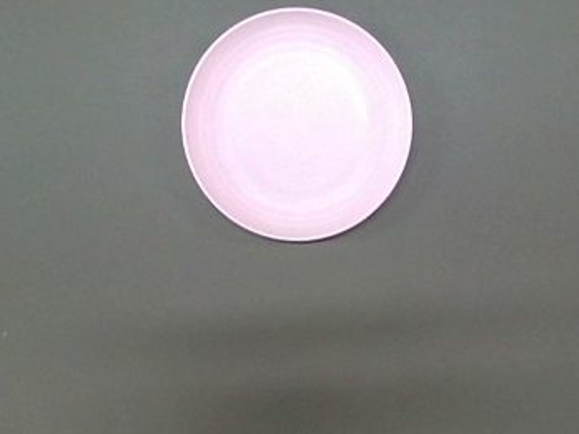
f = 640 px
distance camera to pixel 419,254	576 mm
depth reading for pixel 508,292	573 mm
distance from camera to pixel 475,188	566 mm
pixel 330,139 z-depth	563 mm
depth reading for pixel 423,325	582 mm
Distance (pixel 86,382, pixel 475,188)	402 mm
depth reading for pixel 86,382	606 mm
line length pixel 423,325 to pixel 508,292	84 mm
